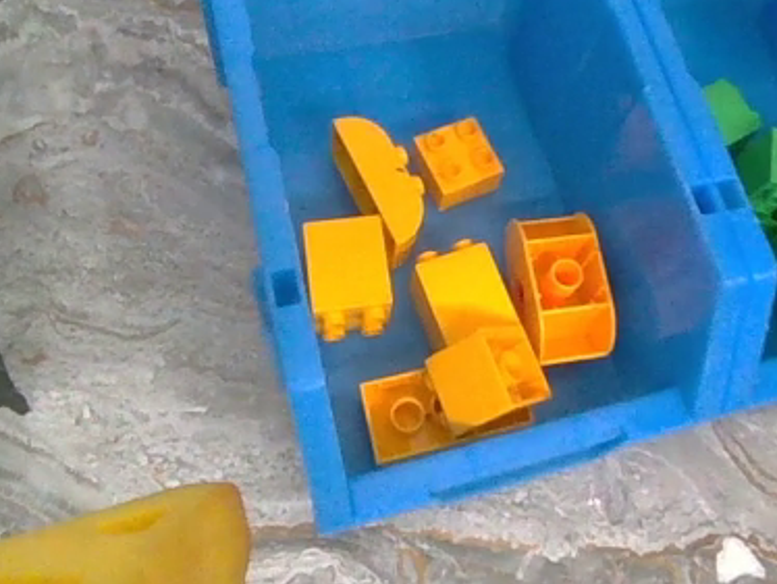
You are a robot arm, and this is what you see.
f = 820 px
### The bin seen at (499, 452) within 47 centimeters of the fingers' ends?
[1] No
[2] Yes
2

### Left or right: which way must the jaws travel to line up with the yellow-orange bricks?
[1] left
[2] right
1

### How deep is the yellow-orange bricks relative to the fingertips, in the gripper's pointing direction?
[1] 36.1 centimeters
[2] 21.0 centimeters
[3] 62.0 centimeters
[4] 12.2 centimeters
2

